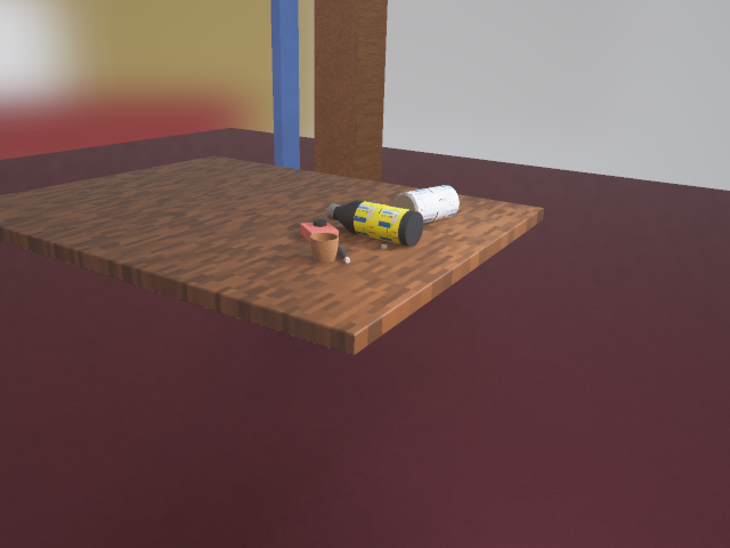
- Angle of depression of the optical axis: 21°
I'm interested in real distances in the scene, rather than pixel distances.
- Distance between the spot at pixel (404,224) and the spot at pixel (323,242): 157 mm
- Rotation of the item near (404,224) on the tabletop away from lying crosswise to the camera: 35°
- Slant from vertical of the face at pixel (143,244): 90°
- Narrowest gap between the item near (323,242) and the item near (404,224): 99 mm
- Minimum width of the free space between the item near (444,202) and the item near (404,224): 56 mm
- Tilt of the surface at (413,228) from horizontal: 90°
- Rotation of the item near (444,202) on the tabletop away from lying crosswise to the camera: 40°
